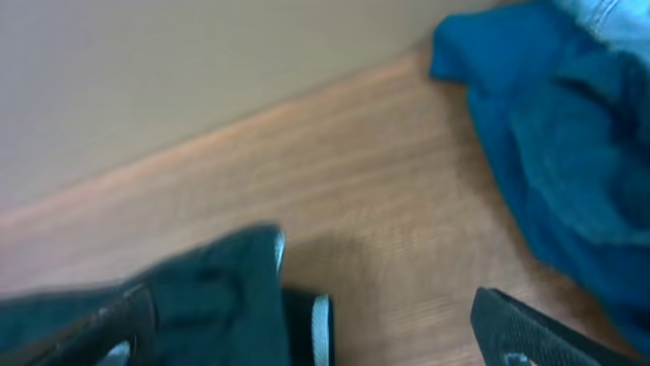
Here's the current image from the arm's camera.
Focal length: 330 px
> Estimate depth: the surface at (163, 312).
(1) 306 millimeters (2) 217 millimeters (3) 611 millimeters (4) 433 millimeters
(2)
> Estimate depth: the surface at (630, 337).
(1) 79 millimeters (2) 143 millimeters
(2)
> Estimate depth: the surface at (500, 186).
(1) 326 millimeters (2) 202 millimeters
(2)
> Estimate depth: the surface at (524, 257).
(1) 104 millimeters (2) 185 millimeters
(2)
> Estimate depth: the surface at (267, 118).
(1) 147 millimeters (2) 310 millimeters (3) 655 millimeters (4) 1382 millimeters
(2)
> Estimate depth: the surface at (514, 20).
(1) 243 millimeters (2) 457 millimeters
(1)
